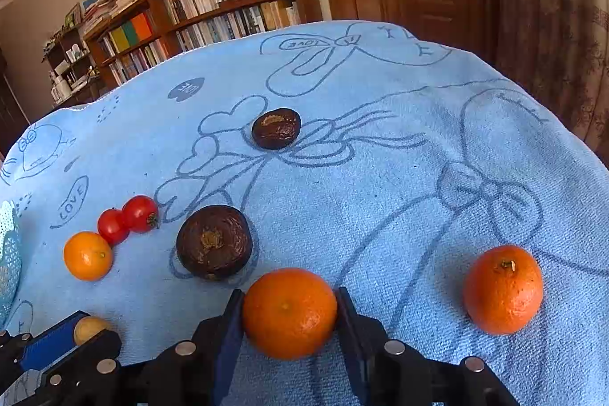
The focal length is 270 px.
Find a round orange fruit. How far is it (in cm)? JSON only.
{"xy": [503, 287], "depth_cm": 7.9}
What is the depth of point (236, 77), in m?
0.331
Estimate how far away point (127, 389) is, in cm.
6.1
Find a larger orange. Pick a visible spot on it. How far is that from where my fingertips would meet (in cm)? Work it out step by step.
Where the fingertips would meet: at (291, 301), depth ≈ 12.9 cm
Larger orange: at (288, 307), depth ≈ 9.8 cm
Forward = object depth − fingertip depth = 9.8 − 12.9 = -3.1 cm
Right of the fingertips ≈ -0.2 cm
Down from the fingertips ≈ -0.7 cm
Total distance = √(forward² + right² + down²) = √((-3.1)² + (-0.2)² + (-0.7)²) = 3.2 cm
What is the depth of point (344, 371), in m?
0.103
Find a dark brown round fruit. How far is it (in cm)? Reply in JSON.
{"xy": [214, 243], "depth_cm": 13.6}
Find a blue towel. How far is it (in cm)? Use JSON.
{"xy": [419, 162], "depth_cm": 16.6}
